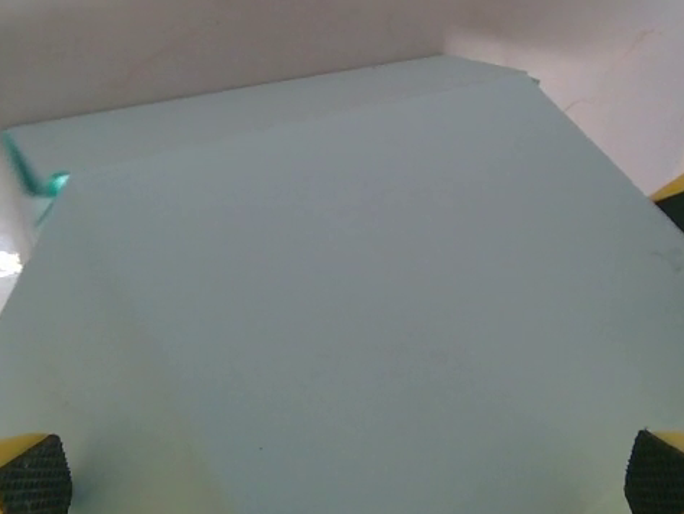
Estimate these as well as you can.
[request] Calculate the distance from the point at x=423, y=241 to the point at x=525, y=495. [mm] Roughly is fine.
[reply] 53
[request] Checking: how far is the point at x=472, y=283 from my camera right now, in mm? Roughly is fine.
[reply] 118
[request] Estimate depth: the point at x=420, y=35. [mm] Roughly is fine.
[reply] 199
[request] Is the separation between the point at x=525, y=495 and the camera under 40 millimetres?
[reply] Nope
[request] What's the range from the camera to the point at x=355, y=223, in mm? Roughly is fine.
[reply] 120
